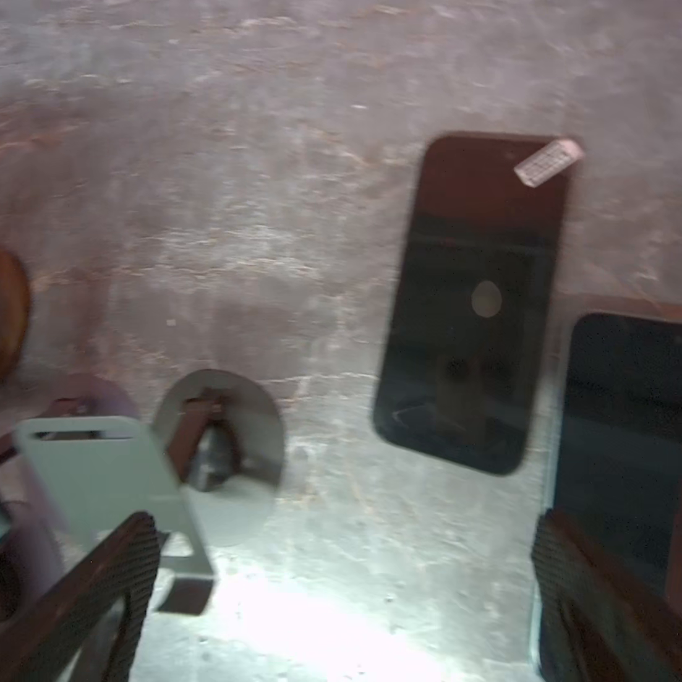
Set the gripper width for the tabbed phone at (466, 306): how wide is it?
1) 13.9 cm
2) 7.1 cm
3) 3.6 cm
2) 7.1 cm
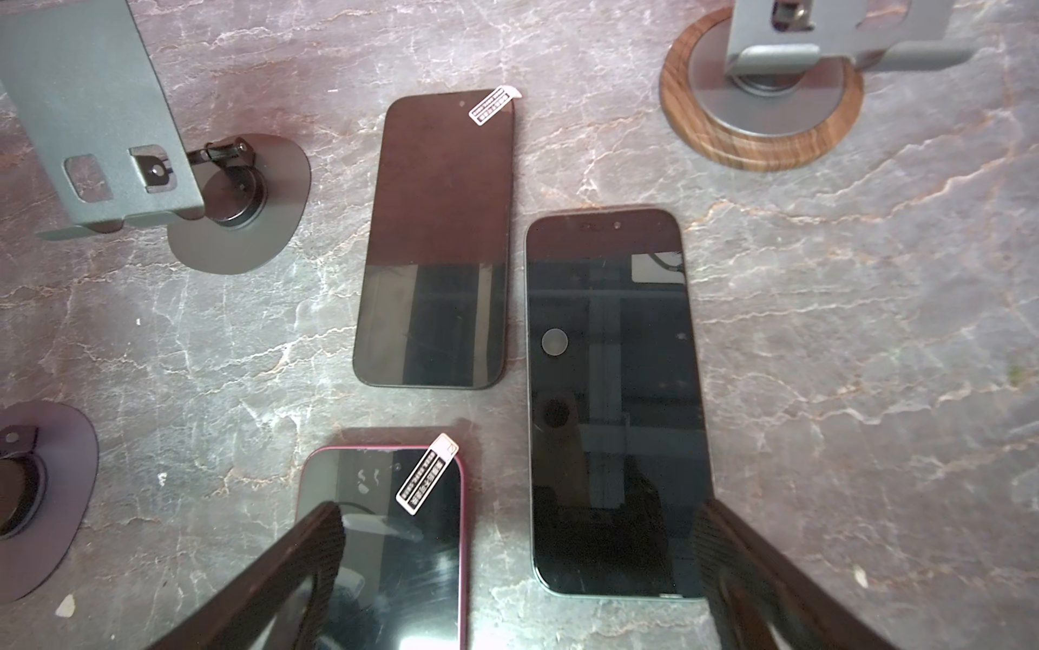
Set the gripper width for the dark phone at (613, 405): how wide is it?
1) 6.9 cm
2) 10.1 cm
1) 6.9 cm
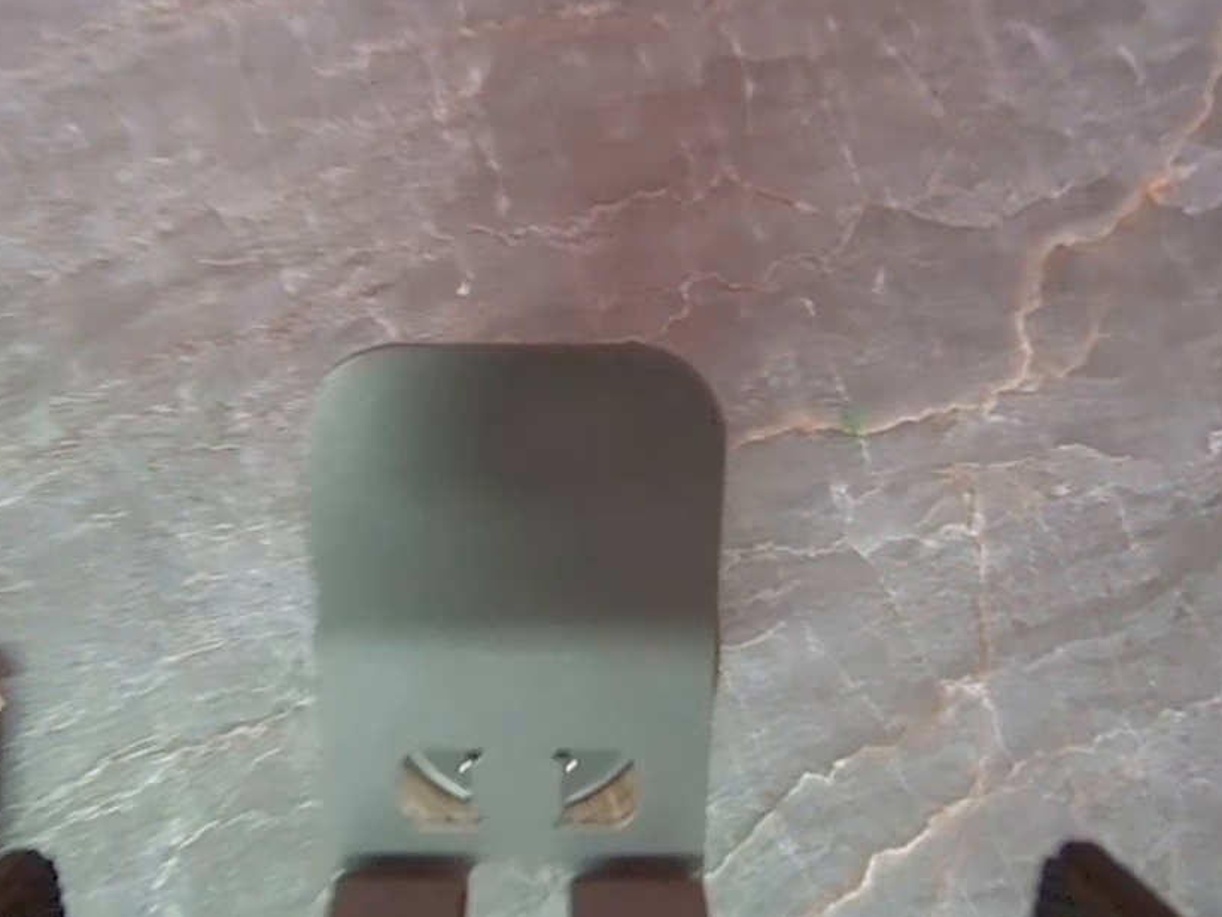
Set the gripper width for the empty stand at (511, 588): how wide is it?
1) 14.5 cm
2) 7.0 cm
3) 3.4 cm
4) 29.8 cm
2) 7.0 cm
